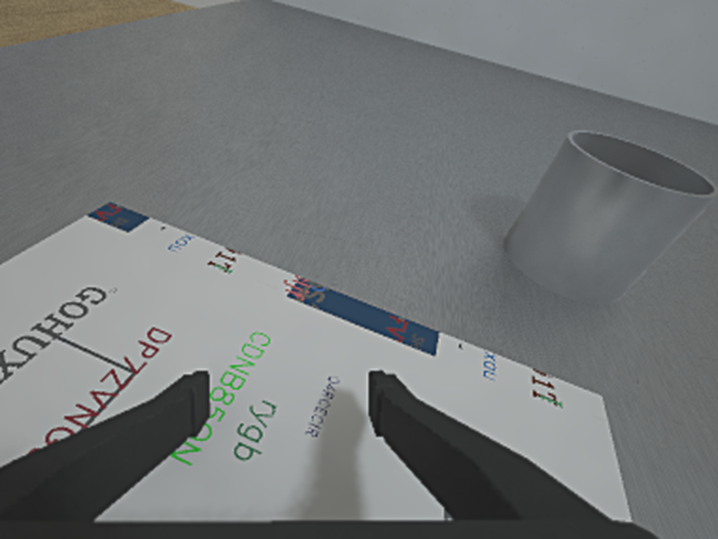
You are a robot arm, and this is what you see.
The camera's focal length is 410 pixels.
1. Estimate, in the real 3D scene, the distance from the point at (616, 382) to the point at (596, 67).
It's about 982 mm.
2. What's the camera's distance to the point at (82, 203)?
Maybe 230 mm.
3. At what distance from the camera does the point at (616, 382) appear?
About 233 mm.
4. In this picture, how far from the camera is the point at (59, 208)?
220 mm or so.
5. i need the depth for the point at (348, 278)
Roughly 241 mm.
